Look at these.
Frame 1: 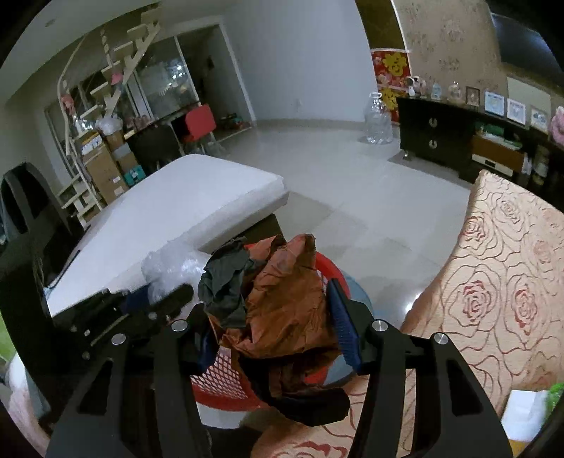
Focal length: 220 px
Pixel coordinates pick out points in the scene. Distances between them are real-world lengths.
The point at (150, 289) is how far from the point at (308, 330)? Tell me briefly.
About 146mm.

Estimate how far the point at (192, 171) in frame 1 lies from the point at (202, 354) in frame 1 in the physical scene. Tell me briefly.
Somewhere around 770mm.

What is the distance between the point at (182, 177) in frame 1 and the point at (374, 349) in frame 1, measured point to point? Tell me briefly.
Approximately 793mm.

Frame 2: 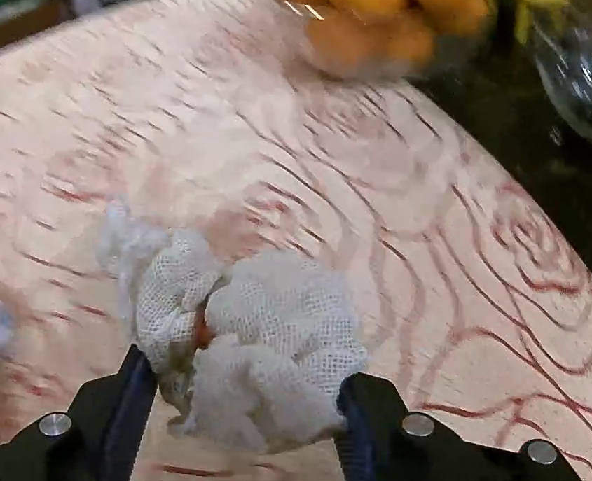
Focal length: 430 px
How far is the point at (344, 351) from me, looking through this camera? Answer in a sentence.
It's 104mm away.

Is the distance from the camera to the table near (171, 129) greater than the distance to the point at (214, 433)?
yes

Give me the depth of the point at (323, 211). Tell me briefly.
Roughly 224mm from the viewpoint.

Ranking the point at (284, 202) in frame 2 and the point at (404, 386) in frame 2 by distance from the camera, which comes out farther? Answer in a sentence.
The point at (284, 202) in frame 2 lies farther out.

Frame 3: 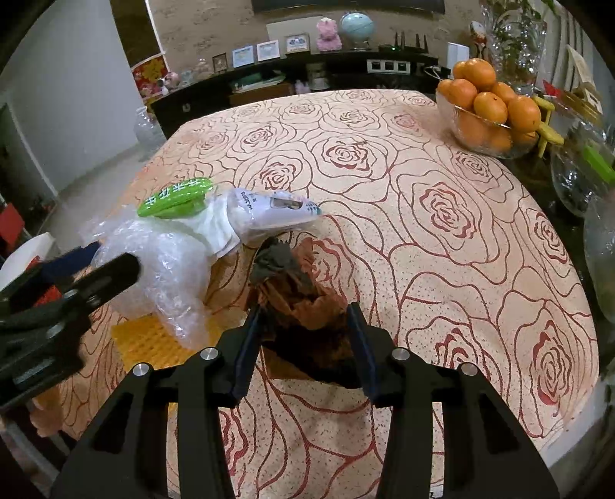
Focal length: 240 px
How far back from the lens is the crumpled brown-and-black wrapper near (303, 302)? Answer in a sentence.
Its depth is about 108mm.

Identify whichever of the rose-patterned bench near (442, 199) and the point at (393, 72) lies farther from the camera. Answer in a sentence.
The point at (393, 72) is farther.

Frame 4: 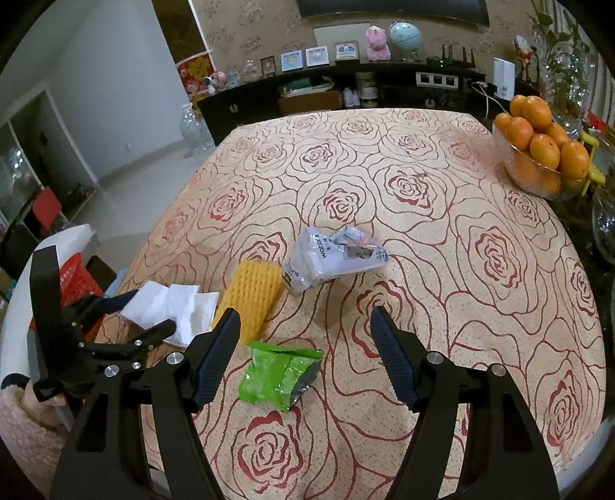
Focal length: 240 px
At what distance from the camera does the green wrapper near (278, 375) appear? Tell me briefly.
About 150mm.

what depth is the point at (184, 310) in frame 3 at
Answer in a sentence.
It's 129mm away.

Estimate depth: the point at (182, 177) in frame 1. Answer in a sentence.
I'd say 714mm.

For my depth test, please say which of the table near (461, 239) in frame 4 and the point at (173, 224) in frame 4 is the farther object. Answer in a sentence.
The point at (173, 224) in frame 4 is the farther one.

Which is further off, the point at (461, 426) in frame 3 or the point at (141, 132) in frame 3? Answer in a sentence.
It would be the point at (141, 132) in frame 3.

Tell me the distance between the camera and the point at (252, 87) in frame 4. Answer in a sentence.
The depth is 1097mm.

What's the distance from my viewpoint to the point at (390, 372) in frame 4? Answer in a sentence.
The camera is 84mm from the point at (390, 372) in frame 4.

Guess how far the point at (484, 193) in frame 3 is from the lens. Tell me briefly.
Around 211mm.

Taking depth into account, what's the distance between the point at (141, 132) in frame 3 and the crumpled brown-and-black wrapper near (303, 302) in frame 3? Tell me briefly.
About 2042mm, straight-line.

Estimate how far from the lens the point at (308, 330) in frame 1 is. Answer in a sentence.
The point at (308, 330) in frame 1 sits about 89mm away.

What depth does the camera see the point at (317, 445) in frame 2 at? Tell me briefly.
Estimated at 149mm.

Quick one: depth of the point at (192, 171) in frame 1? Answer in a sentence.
The depth is 727mm.

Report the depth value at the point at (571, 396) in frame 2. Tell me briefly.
Depth: 149mm.

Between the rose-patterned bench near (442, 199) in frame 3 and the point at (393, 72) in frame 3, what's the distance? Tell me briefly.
About 1175mm apart.

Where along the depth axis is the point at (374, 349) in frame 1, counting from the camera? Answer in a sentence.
It's about 64mm away.

